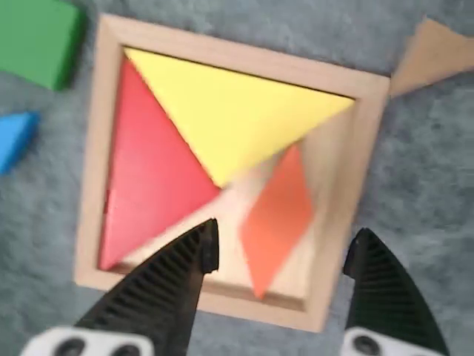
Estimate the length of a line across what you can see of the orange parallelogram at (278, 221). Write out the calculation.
Real span ≈ 2.6 cm
Opposite edges: (253, 207), (302, 235)
Span in the image = √((302 − 253)² + (235 − 207)²) = 56 px
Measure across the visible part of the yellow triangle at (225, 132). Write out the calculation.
Real span ≈ 4.9 cm
Opposite edges: (214, 183), (239, 73)
Span in the image = √((239 − 214)² + (183 − 73)²) = 113 px
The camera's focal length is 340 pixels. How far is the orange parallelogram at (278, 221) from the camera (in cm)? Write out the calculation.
Depth = focal length × real span / span in the image = 340 × 2.6 / 56 = 15.8 cm
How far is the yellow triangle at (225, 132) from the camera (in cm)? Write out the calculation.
Depth = focal length × real span / span in the image = 340 × 4.9 / 113 = 14.7 cm
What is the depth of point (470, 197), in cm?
15.7
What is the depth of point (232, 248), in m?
0.165
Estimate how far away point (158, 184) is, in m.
0.154
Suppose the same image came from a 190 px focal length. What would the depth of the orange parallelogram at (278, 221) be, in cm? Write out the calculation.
Depth = focal length × real span / span in the image = 190 × 2.6 / 56 = 8.8 cm
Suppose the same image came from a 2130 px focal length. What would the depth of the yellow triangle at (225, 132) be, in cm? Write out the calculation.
Depth = focal length × real span / span in the image = 2130 × 4.9 / 113 = 92.4 cm
